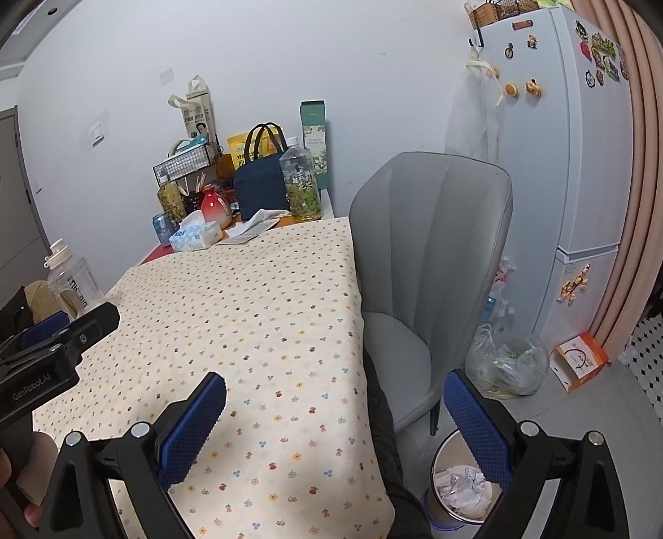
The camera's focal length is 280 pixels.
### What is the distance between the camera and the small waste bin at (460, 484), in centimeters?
Its depth is about 50.6 centimeters.

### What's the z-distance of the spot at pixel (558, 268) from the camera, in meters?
About 0.722 meters.

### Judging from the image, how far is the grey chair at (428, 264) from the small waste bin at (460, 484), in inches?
They're about 23.8 inches apart.

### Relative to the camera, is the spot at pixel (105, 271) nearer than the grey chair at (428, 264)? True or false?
False.

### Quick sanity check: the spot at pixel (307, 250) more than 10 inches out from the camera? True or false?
True.

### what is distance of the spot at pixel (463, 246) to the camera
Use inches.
Approximately 19.9 inches.

